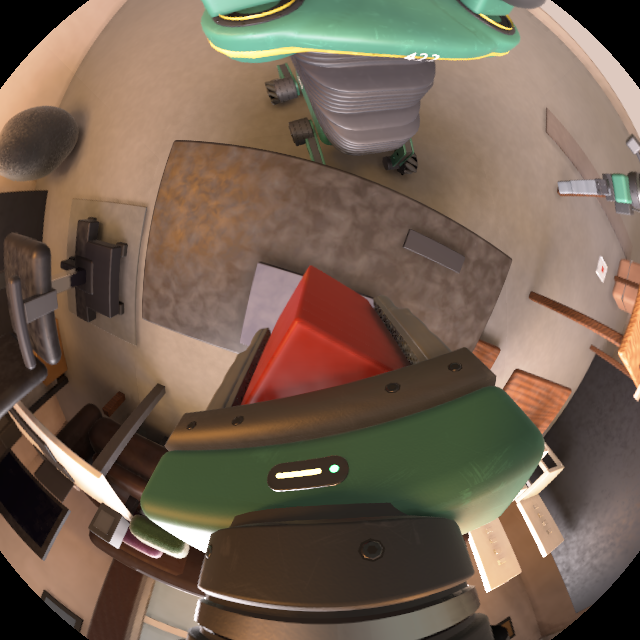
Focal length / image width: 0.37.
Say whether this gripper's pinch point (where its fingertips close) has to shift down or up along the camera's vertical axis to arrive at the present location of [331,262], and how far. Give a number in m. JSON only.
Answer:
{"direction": "up", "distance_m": 0.143}

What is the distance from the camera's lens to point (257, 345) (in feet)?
0.51

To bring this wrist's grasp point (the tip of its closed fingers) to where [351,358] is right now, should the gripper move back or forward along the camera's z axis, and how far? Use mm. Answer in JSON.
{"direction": "back", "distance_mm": 105}

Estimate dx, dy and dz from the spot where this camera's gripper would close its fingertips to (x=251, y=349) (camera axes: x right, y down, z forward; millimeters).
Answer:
(-48, 14, -36)

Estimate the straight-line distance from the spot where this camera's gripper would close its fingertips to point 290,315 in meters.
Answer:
0.09

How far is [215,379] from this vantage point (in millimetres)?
1175

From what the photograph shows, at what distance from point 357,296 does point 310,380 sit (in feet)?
0.38

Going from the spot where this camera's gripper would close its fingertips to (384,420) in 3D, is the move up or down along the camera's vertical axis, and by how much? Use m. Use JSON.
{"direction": "down", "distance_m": 0.021}

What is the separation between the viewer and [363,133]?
1.399 ft

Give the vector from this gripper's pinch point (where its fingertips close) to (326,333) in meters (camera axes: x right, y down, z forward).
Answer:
(-0.001, 0.000, -0.107)

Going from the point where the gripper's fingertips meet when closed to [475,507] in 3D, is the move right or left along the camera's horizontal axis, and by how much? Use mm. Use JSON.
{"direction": "right", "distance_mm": 31}

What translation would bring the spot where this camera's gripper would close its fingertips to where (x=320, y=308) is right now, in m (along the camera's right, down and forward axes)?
(-0.003, -0.010, -0.087)

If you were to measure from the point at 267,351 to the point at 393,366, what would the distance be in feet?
0.20

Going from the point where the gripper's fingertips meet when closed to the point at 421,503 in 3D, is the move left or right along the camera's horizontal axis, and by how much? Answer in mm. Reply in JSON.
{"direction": "right", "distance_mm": 16}

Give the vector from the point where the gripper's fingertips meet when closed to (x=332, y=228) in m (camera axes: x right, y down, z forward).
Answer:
(0.026, -0.220, 0.345)

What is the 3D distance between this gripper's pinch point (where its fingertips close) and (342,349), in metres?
0.11

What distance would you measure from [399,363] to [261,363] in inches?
2.55

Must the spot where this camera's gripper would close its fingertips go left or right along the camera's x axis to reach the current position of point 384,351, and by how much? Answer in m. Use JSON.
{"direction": "right", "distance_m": 0.024}

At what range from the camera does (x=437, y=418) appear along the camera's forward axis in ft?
0.16

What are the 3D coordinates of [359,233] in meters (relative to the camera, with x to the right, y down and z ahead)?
(0.094, -0.205, 0.535)
